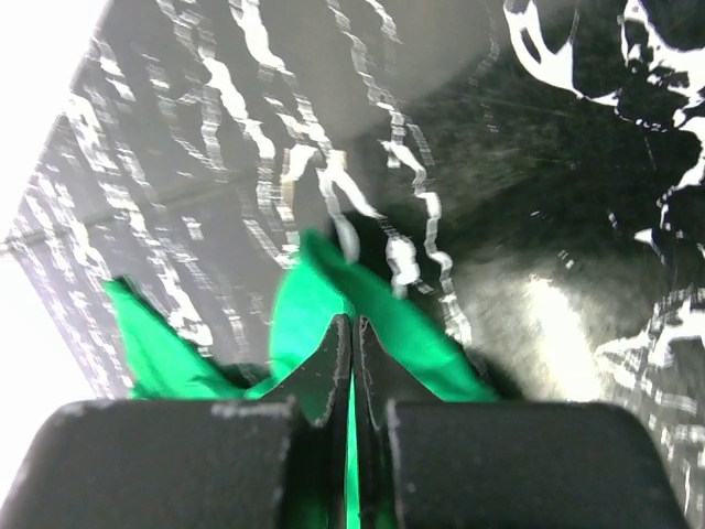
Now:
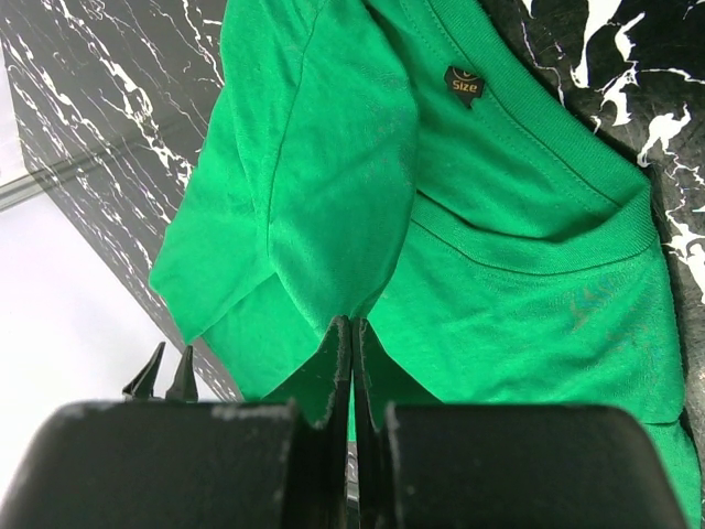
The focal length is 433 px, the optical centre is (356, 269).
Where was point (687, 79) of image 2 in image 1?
out of view
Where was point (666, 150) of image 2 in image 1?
out of view
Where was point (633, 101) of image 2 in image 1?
out of view
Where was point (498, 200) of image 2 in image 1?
out of view
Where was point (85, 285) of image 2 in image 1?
[39, 372]
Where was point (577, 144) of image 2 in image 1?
out of view
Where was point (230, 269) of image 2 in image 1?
hidden
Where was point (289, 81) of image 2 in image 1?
hidden
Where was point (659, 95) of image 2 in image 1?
out of view
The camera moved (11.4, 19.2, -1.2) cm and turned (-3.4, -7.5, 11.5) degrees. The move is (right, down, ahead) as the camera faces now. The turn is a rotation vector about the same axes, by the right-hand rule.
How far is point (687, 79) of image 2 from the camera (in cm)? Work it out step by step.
Match in image 1: out of view, so can't triangulate
Depth ≈ 13.8 cm
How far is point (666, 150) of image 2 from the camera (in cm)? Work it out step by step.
Match in image 1: out of view, so can't triangulate
Depth ≈ 15.3 cm
